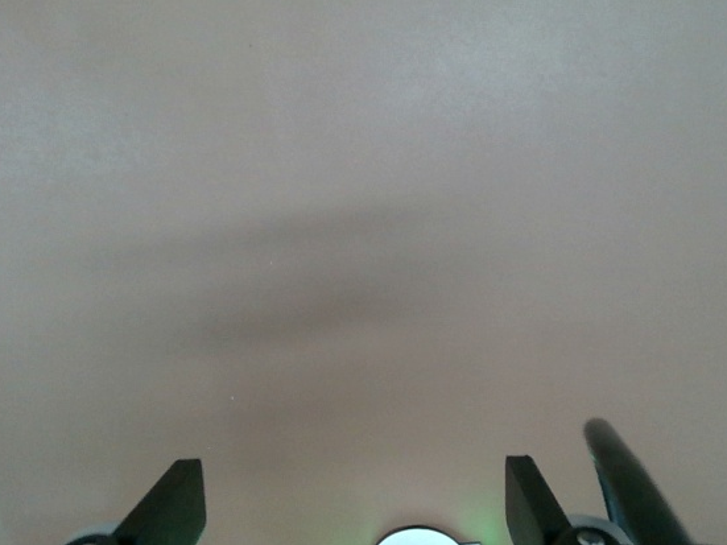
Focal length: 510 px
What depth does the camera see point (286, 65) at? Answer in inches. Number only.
21.9
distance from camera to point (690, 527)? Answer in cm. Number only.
66.9
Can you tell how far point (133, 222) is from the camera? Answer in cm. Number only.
62.2
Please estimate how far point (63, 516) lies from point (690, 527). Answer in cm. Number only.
89.3
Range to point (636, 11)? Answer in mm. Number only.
507
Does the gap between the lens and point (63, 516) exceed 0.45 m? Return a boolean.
True
